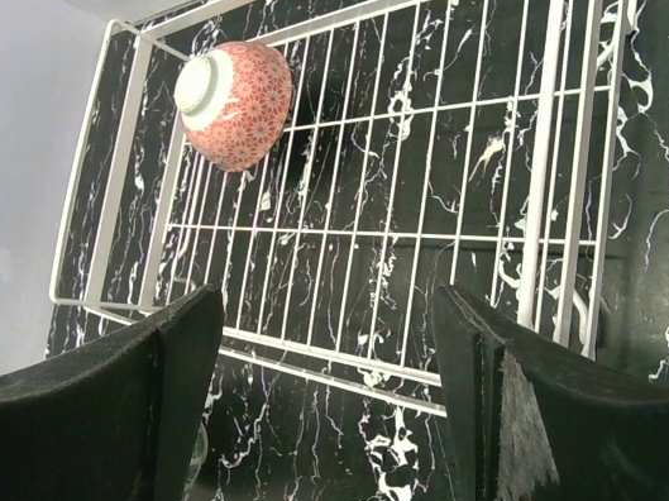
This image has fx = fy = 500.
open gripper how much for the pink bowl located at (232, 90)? 9.5 centimetres
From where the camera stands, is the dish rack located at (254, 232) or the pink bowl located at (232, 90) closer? The pink bowl
